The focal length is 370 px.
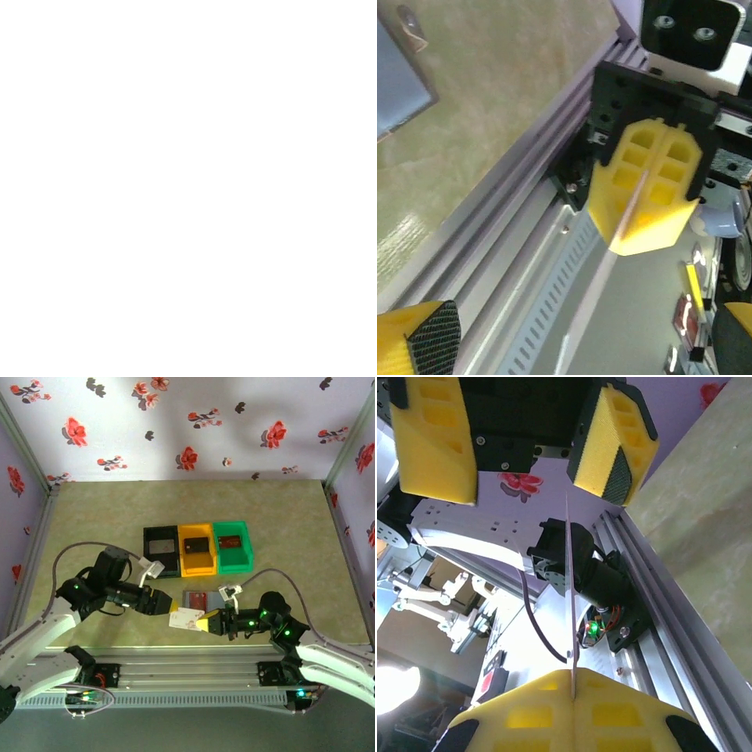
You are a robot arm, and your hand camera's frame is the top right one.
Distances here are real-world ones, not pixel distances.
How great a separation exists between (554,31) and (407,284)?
355 millimetres

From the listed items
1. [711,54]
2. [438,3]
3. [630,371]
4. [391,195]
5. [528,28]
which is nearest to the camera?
[711,54]

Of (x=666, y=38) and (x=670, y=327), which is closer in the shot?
(x=666, y=38)

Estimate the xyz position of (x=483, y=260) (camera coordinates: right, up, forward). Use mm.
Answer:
(-75, -67, 344)

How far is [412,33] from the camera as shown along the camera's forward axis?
0.998 ft

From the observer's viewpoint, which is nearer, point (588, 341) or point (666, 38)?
point (666, 38)

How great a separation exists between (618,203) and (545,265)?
0.254m

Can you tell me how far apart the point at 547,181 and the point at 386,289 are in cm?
20.7

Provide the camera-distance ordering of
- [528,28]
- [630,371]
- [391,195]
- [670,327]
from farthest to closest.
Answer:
[670,327] > [630,371] > [528,28] > [391,195]

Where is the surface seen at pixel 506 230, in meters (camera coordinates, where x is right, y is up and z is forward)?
(-0.057, -0.043, 0.371)

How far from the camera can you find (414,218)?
28.9 centimetres

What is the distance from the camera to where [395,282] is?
0.271m

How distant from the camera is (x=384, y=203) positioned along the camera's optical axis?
272 mm

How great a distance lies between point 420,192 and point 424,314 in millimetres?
230

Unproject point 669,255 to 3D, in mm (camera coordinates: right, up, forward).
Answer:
(200, -129, 686)

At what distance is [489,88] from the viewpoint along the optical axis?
0.370m

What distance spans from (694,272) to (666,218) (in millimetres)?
649

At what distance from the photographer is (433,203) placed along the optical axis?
0.996 ft

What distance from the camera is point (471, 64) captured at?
1.162ft

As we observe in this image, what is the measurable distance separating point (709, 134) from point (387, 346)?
0.156 metres

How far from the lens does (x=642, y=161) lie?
0.174 m

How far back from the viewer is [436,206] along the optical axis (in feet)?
1.002

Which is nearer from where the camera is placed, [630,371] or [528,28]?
[528,28]
